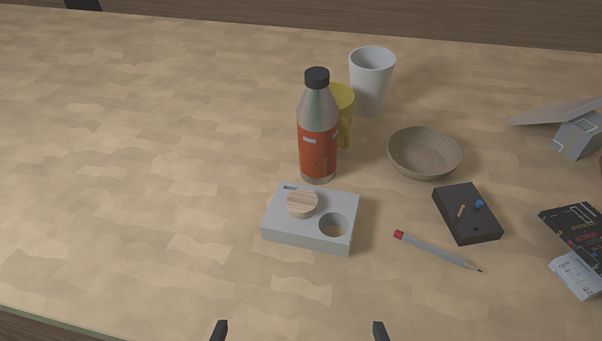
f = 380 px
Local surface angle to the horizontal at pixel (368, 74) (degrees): 84
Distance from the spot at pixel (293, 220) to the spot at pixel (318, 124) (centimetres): 12
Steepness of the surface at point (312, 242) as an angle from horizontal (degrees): 90
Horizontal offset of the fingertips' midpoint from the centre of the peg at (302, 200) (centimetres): 23
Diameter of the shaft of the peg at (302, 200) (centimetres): 4
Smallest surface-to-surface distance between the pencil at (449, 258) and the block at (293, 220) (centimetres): 5
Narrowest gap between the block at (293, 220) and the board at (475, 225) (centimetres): 10
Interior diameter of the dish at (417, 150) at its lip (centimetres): 10
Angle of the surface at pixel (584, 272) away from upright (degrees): 90
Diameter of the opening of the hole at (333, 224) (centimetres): 4
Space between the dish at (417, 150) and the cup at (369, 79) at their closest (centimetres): 7
